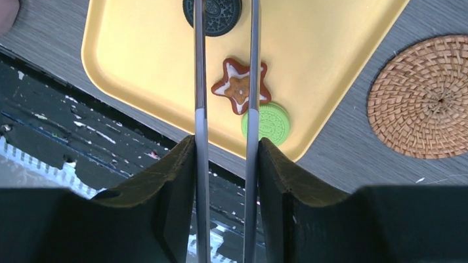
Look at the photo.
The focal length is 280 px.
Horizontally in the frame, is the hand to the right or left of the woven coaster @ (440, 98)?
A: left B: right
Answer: A
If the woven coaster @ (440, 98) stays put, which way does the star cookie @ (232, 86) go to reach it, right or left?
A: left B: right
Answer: B
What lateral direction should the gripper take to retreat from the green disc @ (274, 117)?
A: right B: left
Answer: B
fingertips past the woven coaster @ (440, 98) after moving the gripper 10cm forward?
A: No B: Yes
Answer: B
